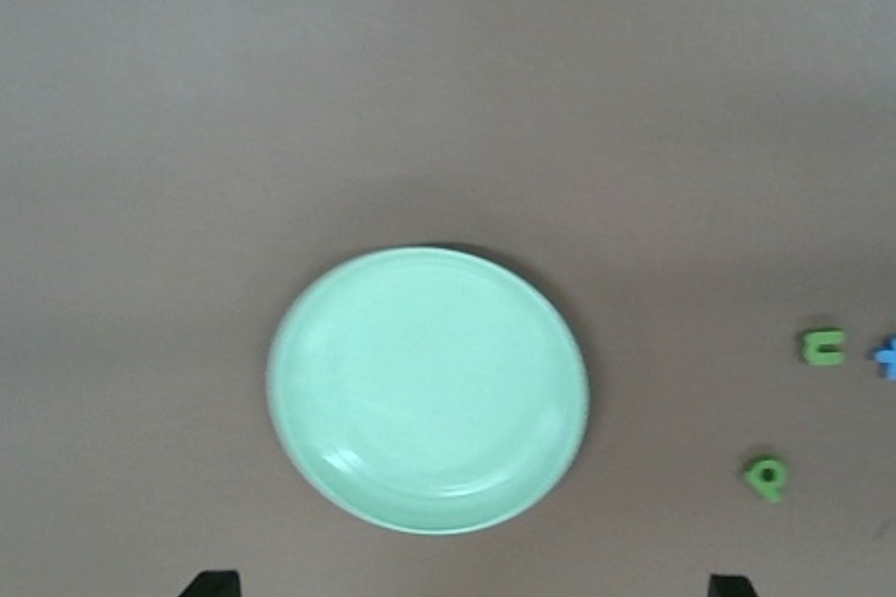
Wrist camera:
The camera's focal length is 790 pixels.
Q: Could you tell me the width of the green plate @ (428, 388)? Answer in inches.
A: 8.0 inches
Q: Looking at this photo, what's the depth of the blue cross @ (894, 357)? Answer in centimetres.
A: 51.1 centimetres
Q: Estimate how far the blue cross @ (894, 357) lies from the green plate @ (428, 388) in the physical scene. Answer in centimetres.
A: 30.5 centimetres
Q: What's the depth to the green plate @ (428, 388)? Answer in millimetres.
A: 522 millimetres
